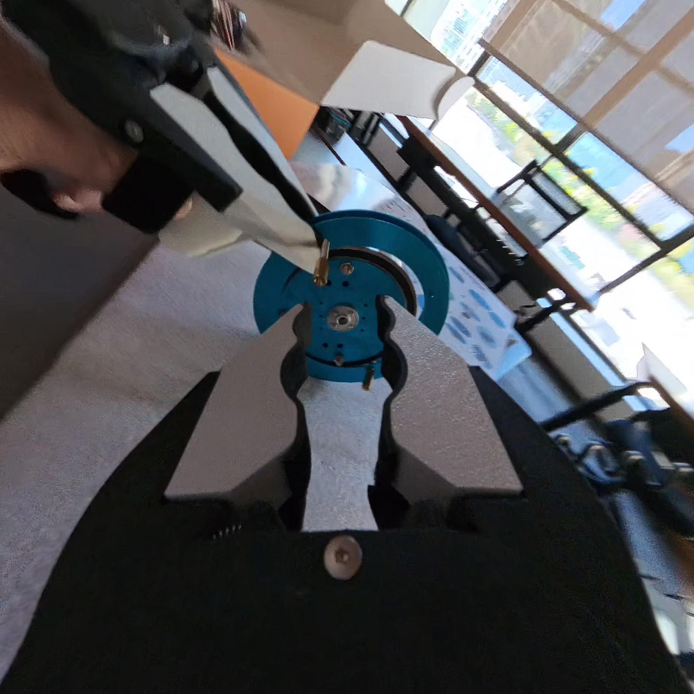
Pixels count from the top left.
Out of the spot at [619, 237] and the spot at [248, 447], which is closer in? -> spot at [248, 447]
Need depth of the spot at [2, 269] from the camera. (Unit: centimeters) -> 15.8
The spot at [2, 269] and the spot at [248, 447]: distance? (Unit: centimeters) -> 18.1
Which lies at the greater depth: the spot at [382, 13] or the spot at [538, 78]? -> spot at [538, 78]
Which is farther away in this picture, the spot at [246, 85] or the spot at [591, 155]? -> spot at [591, 155]
